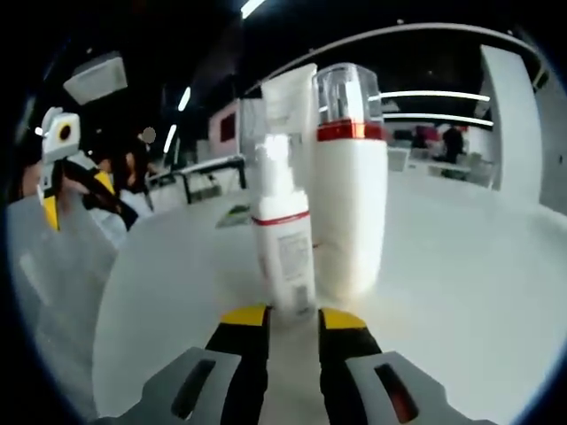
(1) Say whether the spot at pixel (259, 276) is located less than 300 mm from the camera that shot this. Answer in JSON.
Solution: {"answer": true}
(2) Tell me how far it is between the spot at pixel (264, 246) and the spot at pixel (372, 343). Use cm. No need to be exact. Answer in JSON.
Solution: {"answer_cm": 7}
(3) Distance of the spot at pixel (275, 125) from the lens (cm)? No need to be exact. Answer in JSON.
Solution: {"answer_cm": 14}
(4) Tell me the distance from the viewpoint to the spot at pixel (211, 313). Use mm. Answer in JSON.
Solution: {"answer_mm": 131}
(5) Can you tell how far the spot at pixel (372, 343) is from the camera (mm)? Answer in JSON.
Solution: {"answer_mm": 63}
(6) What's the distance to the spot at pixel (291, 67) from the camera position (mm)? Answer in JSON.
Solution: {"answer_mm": 2762}
